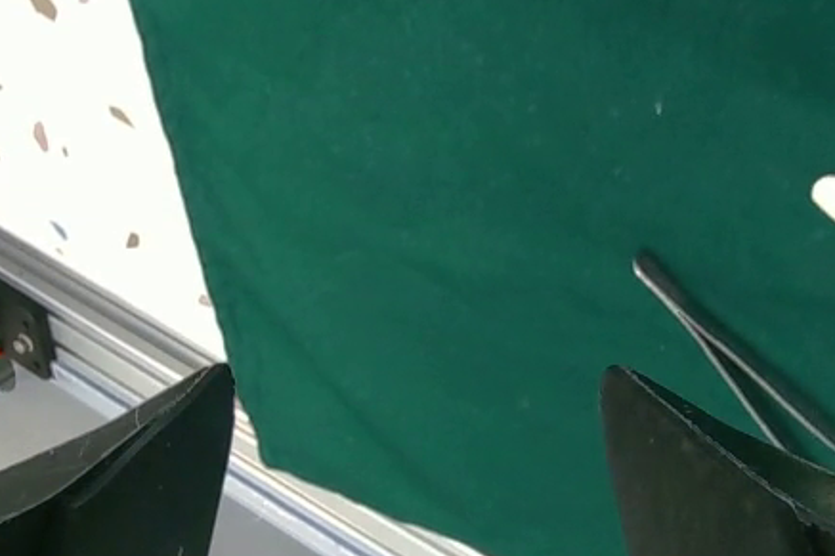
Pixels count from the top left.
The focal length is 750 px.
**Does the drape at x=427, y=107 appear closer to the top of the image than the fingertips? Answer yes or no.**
yes

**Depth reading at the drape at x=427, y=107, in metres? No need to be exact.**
~0.26 meters

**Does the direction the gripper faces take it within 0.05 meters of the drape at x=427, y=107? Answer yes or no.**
yes

